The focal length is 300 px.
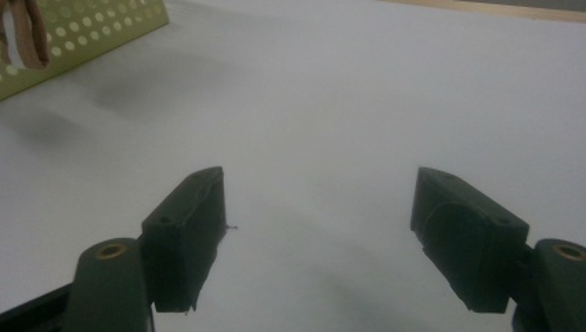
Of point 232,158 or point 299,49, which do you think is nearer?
point 232,158

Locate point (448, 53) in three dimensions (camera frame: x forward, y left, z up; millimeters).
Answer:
(279, -146, 106)

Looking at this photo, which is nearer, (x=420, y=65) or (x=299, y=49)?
(x=420, y=65)

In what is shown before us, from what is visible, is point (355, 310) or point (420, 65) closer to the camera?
point (355, 310)

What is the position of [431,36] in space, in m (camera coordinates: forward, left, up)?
(0.305, -0.142, 0.132)

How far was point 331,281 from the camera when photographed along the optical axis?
5.59 inches

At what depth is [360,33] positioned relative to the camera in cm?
32.9

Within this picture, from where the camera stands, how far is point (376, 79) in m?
0.26

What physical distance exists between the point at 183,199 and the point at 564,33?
37.4 centimetres

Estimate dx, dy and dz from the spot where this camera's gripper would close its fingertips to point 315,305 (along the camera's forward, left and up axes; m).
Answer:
(0.023, -0.002, -0.056)

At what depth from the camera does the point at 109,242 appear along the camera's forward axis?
65 mm

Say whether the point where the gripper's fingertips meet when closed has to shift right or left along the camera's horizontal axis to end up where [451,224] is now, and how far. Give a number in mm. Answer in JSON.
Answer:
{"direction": "right", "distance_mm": 33}

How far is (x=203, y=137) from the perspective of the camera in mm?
229

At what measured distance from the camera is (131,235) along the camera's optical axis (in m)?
0.17

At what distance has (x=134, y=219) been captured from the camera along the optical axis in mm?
181

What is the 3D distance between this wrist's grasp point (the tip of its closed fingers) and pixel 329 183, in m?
0.07

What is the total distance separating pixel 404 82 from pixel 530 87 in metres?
0.09

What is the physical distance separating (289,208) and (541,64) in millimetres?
248

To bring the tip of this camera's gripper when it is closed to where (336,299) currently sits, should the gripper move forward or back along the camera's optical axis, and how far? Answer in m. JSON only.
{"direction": "forward", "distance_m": 0.023}

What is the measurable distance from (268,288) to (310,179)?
71 millimetres

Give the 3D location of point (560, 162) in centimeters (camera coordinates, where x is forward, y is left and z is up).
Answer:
(17.6, -15.8, 0.2)

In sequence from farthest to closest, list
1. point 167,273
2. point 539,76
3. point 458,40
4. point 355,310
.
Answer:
point 458,40, point 539,76, point 355,310, point 167,273

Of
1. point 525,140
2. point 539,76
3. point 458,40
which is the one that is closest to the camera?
point 525,140

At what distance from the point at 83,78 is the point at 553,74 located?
44.4 centimetres

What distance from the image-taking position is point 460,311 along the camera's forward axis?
0.416 feet

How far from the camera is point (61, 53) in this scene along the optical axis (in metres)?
0.33

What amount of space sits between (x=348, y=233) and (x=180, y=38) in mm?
338
